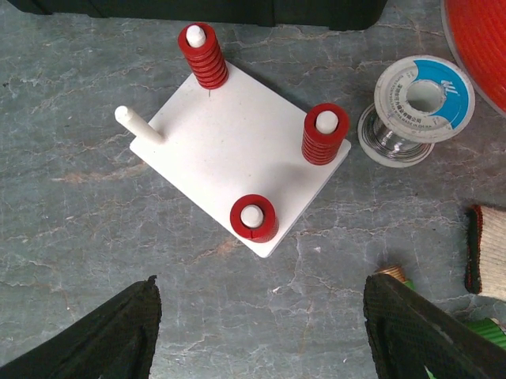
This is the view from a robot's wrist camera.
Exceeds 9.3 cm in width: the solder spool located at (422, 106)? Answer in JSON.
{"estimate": false}
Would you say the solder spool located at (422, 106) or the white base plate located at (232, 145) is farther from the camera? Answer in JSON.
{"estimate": "white base plate"}
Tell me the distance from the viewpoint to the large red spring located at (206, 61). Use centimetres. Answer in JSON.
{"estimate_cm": 23.9}
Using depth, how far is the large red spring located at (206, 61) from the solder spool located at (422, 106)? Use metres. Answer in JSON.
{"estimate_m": 0.161}
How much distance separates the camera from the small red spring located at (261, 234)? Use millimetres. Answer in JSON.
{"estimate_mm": 198}
